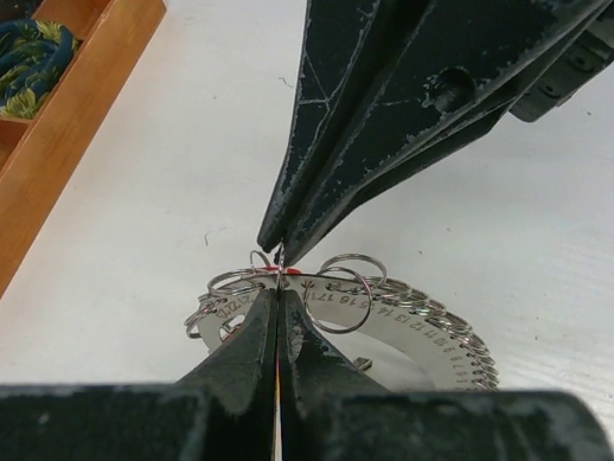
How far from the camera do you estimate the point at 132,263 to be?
12.15 inches

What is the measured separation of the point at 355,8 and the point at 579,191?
0.719ft

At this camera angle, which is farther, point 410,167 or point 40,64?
point 40,64

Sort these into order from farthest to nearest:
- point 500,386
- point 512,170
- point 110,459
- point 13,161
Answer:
point 13,161
point 512,170
point 500,386
point 110,459

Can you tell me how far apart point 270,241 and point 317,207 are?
0.076ft

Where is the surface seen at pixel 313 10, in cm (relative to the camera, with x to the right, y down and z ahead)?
(0.1, -4.3, 9.2)

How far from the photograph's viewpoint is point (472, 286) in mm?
246

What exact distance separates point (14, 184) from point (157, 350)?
164 millimetres

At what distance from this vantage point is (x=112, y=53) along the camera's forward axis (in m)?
0.378

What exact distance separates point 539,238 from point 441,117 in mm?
190

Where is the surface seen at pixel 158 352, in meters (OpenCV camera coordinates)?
(-0.090, 0.074, 0.274)

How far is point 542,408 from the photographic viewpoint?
33 millimetres

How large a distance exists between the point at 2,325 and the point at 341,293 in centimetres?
28.0

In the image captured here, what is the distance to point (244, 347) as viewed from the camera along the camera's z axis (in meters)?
0.095

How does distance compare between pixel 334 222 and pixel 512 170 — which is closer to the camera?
pixel 334 222

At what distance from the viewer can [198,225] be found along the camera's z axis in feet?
1.013

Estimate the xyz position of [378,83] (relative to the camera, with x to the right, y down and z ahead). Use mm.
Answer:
(14, -30, 95)

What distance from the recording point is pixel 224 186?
1.043ft

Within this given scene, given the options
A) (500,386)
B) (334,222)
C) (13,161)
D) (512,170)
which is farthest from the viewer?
(13,161)

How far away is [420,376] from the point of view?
0.762 ft

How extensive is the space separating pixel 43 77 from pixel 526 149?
13.19 inches

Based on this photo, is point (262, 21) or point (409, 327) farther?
point (262, 21)

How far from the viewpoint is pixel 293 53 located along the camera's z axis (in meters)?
0.360
